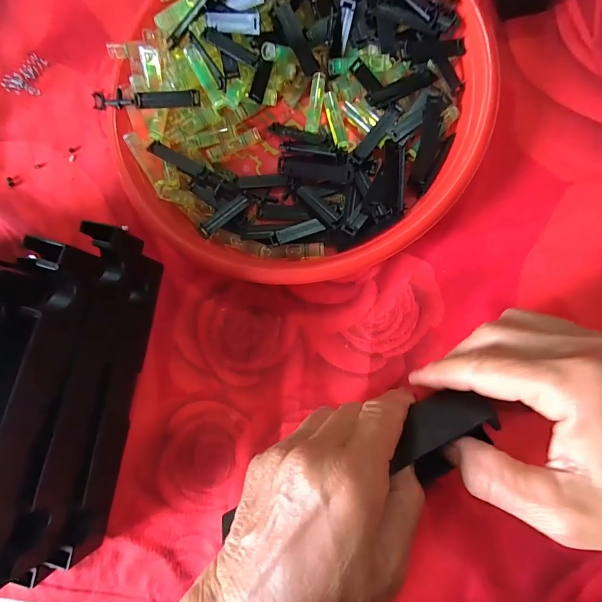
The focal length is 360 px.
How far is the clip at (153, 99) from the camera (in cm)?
24.5
